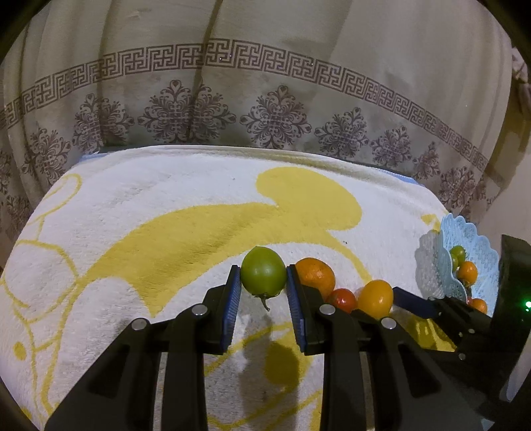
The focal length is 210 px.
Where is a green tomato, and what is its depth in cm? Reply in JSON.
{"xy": [262, 274], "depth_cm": 11.2}
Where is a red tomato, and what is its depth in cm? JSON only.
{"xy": [341, 298], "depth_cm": 15.2}
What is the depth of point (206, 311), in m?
0.074
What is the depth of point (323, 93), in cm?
31.9
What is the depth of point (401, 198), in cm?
31.2
